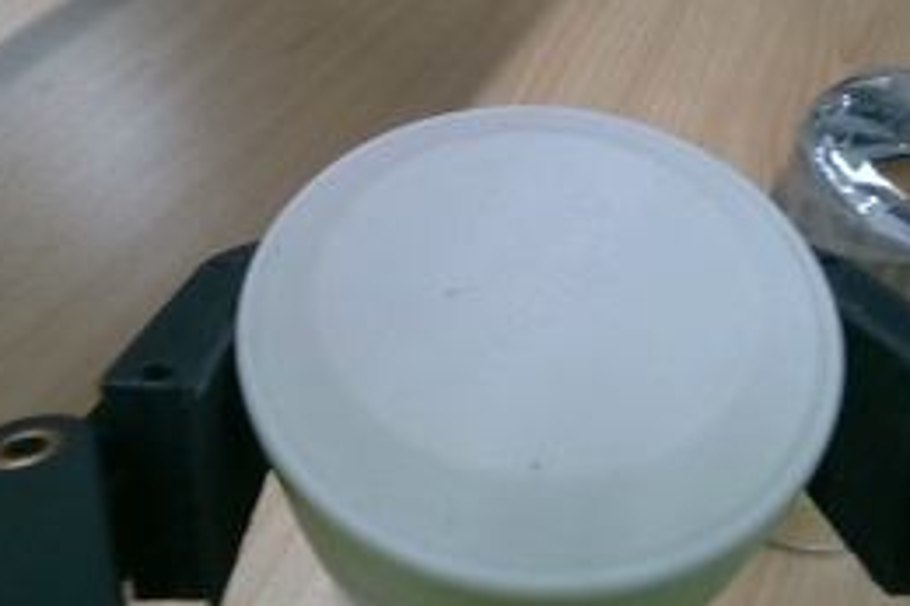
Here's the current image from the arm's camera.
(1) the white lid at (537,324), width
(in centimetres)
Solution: Approximately 6.0 cm.
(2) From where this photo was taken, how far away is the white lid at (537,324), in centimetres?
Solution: Approximately 7.9 cm.
